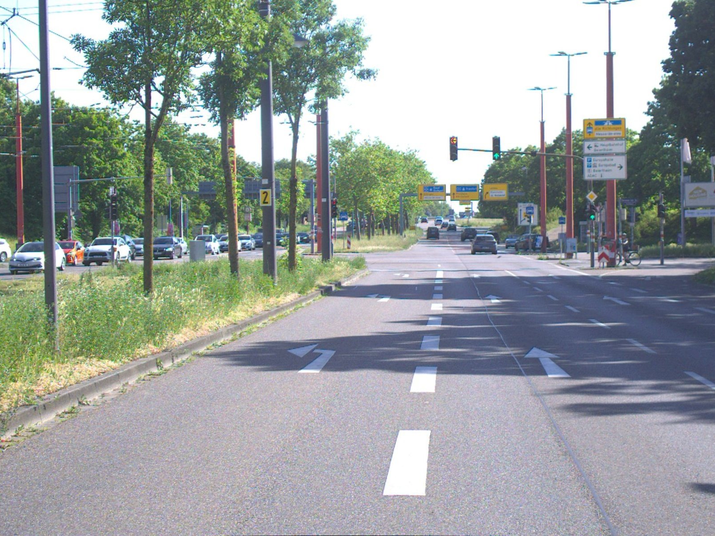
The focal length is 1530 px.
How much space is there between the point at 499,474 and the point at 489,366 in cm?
825

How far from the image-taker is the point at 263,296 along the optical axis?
99.7 ft

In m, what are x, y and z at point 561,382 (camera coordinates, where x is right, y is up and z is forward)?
(2.16, -1.20, 16.20)

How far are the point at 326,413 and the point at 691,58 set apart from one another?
4204 cm

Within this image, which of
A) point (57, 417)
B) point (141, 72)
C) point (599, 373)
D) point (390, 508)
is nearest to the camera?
point (390, 508)

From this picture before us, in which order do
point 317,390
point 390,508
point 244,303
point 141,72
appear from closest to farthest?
1. point 390,508
2. point 317,390
3. point 141,72
4. point 244,303

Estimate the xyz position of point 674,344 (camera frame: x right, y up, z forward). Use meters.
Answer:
(4.60, -1.10, 22.33)

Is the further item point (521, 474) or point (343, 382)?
point (343, 382)

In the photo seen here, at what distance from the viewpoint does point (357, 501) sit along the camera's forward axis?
890cm

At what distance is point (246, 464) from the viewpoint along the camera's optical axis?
33.6 ft

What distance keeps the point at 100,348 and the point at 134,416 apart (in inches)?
136

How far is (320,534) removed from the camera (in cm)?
799

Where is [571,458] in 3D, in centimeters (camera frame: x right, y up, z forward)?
(151, -133, 1083)

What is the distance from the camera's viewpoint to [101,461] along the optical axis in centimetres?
1041

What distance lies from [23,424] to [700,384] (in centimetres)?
781

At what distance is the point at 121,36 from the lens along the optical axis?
21992 millimetres

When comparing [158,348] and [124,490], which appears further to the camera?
[158,348]

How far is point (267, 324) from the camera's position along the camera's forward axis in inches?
1013

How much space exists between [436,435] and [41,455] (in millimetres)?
3074

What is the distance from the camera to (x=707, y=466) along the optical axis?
10.5 metres

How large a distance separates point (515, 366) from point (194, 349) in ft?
13.2

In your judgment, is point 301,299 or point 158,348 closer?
point 158,348

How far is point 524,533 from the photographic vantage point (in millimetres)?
8044
